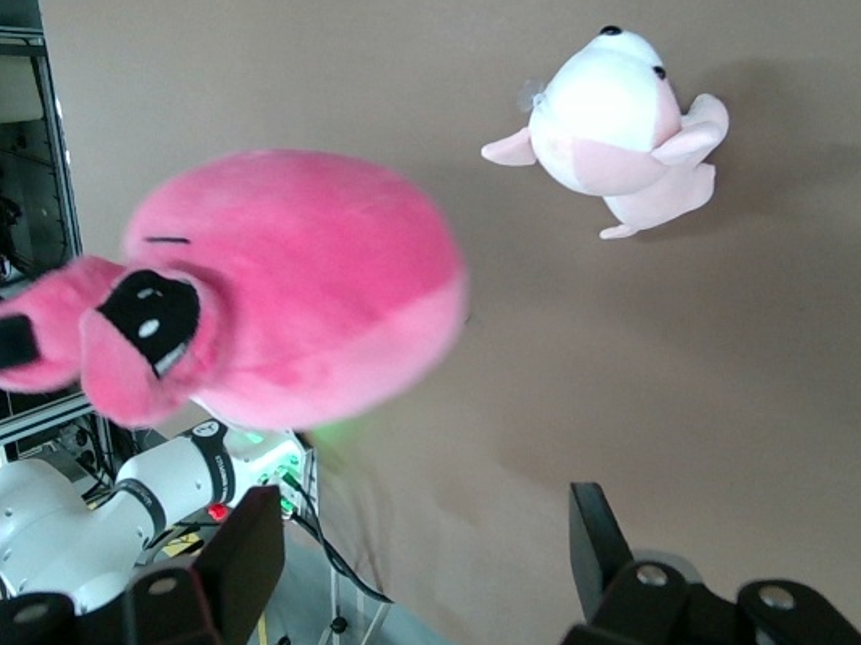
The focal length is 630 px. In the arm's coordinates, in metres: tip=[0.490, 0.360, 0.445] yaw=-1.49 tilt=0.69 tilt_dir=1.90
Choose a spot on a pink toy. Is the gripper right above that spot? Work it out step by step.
Pink toy: at (608, 130)
Spot straight below the gripper: (791, 230)
Offset right in the picture ≈ -0.087 m
Offset up in the picture ≈ 0.083 m
Picture right, in the arm's axes = (cos(yaw), sin(yaw)) = (cos(-1.49), sin(-1.49)) = (0.081, -0.997)
Picture up, in the arm's axes = (-sin(yaw), cos(yaw)) = (0.997, 0.081)
Move = offset right · picture right + offset up · picture up = -0.087 · (0.081, -0.997) + 0.083 · (0.997, 0.081) = (0.076, 0.093) m
Goal = tip + move = (0.490, 0.360) + (0.076, 0.093) = (0.566, 0.453) m
Distance to move = √(0.076² + 0.093²) = 0.120 m
Lined up (within 0.02 m)? 0.120 ≥ 0.02, so no
